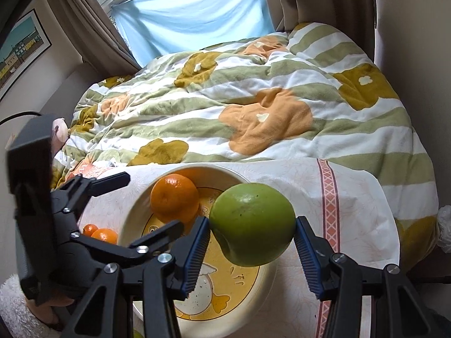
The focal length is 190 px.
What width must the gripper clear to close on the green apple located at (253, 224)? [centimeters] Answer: 5.0 cm, roughly.
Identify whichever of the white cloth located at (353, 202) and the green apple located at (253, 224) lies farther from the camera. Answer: The white cloth is more distant.
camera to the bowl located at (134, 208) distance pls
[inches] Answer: I'd say 8.5 in.
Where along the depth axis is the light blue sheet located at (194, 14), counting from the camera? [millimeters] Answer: The depth is 938 mm.
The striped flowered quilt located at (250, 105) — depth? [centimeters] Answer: Roughly 59.1 cm from the viewpoint.
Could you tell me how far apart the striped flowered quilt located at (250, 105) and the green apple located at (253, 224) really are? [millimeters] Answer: I get 547 mm.
